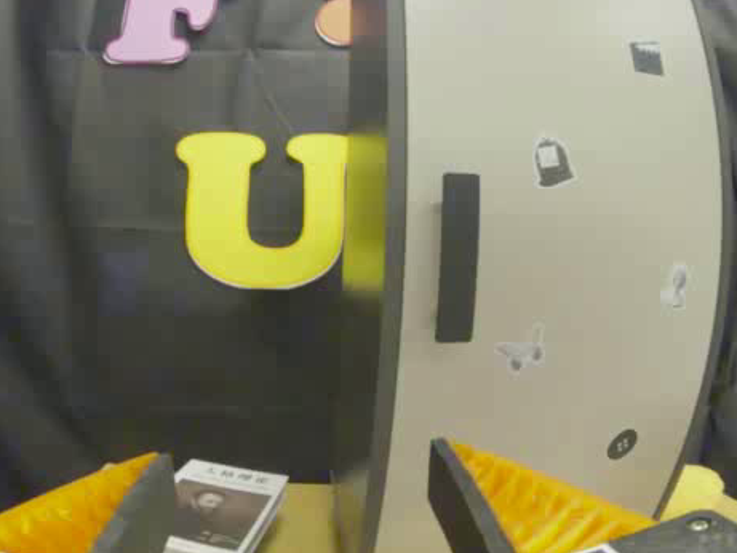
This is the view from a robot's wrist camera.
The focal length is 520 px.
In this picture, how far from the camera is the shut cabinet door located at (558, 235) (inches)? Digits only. 17.9
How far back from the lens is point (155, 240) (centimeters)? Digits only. 88.3
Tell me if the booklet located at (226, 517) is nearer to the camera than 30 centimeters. no
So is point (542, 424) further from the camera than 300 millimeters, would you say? yes
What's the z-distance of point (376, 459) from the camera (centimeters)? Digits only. 44.6
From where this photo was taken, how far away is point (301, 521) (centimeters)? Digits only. 79.2
